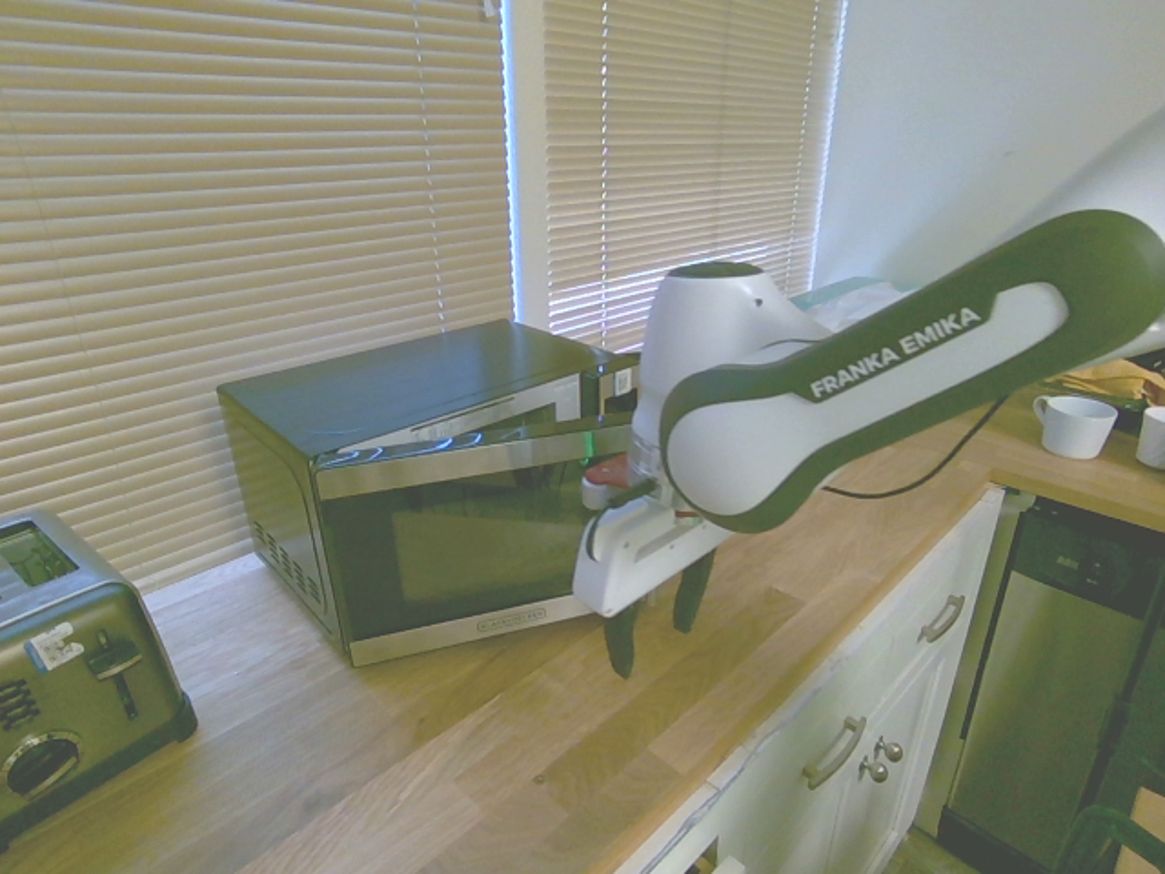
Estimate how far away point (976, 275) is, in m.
0.322
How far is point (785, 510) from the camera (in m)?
0.398
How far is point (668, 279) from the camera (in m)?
0.504
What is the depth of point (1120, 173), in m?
0.309
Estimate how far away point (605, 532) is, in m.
0.525
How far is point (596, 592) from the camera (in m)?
0.536
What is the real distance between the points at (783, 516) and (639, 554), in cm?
16.9
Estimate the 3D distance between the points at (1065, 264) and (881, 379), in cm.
8.6
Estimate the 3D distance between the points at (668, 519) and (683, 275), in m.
0.184
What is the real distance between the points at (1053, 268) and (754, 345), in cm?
20.1
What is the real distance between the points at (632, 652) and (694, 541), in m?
0.107
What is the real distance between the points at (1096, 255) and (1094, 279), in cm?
0.9
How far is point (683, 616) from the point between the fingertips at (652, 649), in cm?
4.3
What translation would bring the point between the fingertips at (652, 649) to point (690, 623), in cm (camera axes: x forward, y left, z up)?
1.4, -3.7, 2.0
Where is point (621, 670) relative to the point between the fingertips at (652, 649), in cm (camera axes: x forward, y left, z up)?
-3.8, 3.0, -0.8
